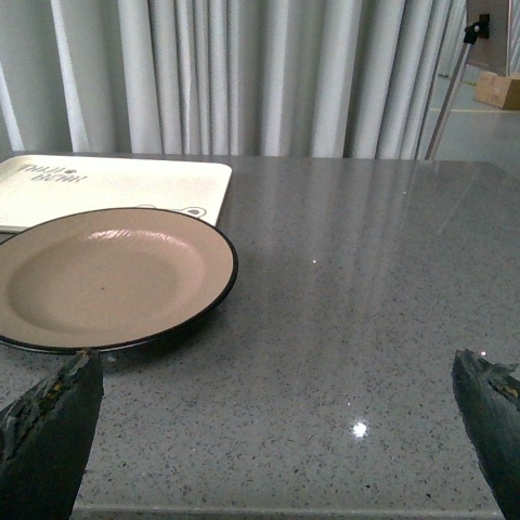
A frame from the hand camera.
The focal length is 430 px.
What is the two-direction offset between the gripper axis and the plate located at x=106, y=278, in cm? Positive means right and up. -12.7, -14.3
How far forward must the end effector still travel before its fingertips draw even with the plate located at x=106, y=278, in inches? 10.5
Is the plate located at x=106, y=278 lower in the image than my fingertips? no
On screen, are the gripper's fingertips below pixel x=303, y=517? no
